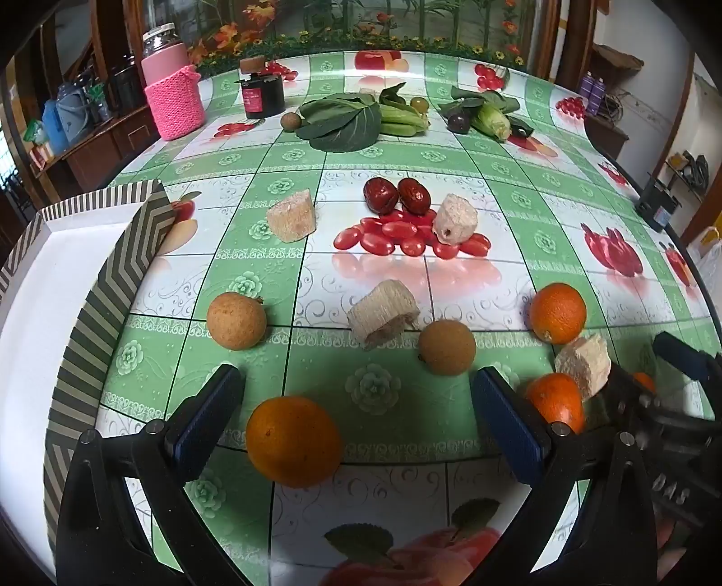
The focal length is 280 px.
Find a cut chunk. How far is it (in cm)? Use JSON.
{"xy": [292, 218], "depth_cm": 15.0}
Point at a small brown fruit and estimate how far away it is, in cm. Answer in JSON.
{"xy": [234, 318], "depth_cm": 10.6}
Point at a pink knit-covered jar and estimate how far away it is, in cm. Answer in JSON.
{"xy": [174, 98], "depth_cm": 24.2}
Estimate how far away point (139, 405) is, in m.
0.099
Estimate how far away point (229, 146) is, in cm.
24.9
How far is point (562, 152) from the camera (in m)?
0.281
